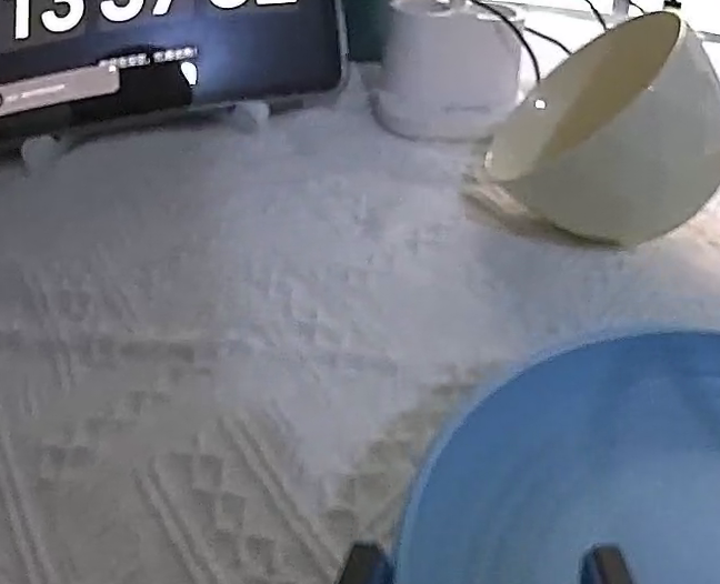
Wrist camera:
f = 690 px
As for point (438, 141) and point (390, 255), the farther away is point (438, 141).
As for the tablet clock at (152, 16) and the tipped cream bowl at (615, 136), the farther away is the tablet clock.
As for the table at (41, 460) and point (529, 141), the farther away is point (529, 141).
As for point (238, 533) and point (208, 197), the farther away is point (208, 197).
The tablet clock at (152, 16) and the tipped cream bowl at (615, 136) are 289 mm apart.
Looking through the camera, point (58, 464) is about 192 mm away.
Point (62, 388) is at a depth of 219 mm.
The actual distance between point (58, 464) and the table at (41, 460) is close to 7 mm.
